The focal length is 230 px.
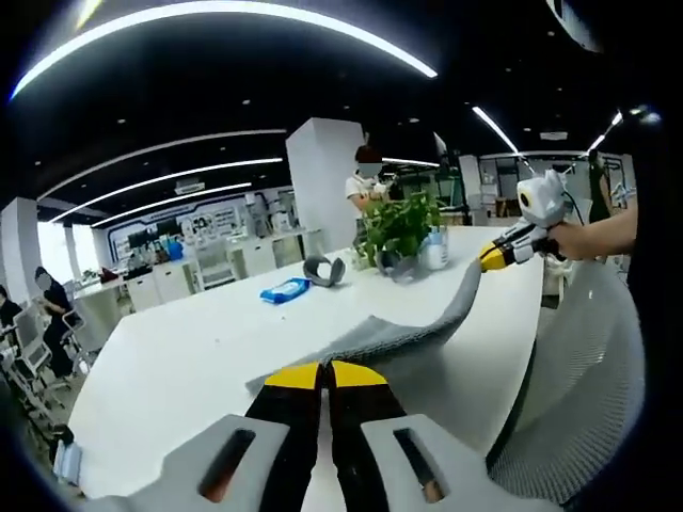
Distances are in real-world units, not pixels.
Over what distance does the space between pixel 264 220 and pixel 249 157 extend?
7.078 ft

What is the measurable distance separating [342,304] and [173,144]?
4197 mm

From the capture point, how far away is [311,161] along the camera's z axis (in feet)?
11.35

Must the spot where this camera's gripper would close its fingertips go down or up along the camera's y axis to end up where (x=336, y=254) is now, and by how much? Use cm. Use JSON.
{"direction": "up", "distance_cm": 8.2}

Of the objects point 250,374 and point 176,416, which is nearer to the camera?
point 176,416

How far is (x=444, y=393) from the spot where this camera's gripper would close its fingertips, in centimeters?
27.4

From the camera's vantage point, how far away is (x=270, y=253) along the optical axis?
288.2cm

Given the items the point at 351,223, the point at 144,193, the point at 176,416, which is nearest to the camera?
the point at 176,416

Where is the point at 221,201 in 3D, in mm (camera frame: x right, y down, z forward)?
(-3212, -1672, 5737)

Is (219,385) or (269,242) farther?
(269,242)

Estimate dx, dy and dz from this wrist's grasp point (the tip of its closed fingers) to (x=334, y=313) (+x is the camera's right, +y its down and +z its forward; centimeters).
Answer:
(0.4, 9.8, 49.4)

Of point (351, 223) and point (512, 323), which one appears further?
point (351, 223)

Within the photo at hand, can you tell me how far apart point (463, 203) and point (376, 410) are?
2.18 m

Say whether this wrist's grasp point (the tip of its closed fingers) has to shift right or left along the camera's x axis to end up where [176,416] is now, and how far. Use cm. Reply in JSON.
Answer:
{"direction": "left", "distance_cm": 27.7}

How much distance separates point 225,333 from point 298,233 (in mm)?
2820

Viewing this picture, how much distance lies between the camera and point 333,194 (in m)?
3.44

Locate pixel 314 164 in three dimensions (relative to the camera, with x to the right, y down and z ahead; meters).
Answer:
(-0.321, -1.534, 3.427)

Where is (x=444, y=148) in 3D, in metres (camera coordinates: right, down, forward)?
(1.066, -1.071, 1.806)

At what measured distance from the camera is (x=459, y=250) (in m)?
1.02

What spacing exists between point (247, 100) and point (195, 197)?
389.0 cm

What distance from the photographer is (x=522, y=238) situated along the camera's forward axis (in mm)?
255

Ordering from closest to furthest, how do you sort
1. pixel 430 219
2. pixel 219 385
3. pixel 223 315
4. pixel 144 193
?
pixel 219 385
pixel 223 315
pixel 430 219
pixel 144 193

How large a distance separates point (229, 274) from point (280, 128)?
9.174 feet

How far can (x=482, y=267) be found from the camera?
0.978 feet

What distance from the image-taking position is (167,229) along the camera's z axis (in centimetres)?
475.5

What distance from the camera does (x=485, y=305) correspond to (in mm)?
483

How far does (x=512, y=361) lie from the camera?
0.28 m
